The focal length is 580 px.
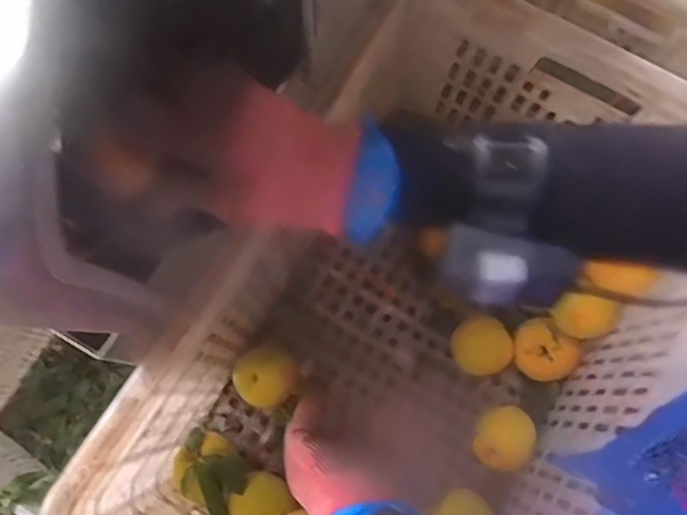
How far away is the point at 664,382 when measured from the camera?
0.46 m

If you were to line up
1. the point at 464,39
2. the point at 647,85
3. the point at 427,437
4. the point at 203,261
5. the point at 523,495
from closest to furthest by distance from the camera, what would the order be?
the point at 203,261 → the point at 647,85 → the point at 464,39 → the point at 523,495 → the point at 427,437

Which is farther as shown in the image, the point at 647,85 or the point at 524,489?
the point at 524,489

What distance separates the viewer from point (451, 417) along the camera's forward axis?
2.125 feet

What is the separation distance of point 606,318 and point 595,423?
125 millimetres

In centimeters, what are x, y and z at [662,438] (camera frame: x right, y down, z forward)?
(17.4, 9.9, 32.2)

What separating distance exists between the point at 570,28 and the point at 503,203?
0.24 meters

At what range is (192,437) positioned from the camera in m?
0.58

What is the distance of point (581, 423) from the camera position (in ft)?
1.74

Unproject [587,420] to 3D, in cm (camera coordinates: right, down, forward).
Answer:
(21.8, 14.7, 52.6)

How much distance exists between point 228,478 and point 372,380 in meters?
0.19

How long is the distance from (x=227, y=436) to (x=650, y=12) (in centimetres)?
57.0

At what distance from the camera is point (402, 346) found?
0.67m

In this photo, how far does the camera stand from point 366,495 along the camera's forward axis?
1.448 feet

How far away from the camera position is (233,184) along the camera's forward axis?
292mm

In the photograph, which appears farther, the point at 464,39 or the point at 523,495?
the point at 523,495

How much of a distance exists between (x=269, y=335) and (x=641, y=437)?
432 millimetres

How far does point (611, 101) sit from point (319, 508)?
1.326ft

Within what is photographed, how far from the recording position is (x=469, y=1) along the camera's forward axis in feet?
1.57

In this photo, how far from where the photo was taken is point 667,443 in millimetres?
313

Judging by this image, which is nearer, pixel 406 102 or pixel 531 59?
pixel 531 59

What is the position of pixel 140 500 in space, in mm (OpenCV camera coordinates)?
(-181, 217, 508)

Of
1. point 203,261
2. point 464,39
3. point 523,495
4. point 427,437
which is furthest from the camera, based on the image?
point 427,437
